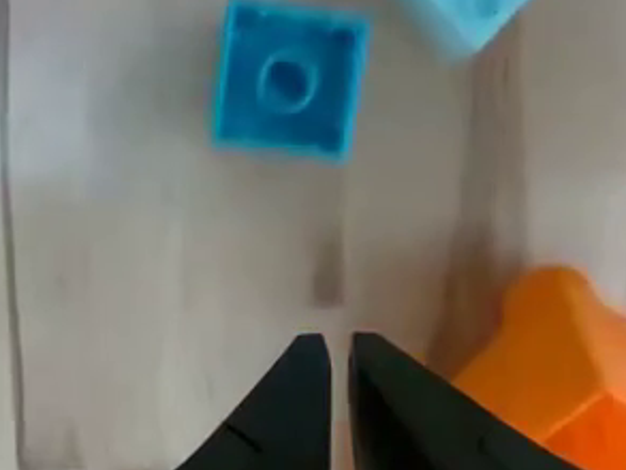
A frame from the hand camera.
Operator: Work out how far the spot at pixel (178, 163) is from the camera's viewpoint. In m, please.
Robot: 0.178
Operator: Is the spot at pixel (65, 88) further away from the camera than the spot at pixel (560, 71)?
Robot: no
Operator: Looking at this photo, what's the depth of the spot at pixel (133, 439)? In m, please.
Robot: 0.186
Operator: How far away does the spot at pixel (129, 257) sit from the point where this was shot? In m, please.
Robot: 0.179
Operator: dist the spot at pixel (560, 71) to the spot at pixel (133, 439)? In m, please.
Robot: 0.155
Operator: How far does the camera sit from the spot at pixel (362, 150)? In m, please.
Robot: 0.188
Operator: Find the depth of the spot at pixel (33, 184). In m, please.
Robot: 0.171
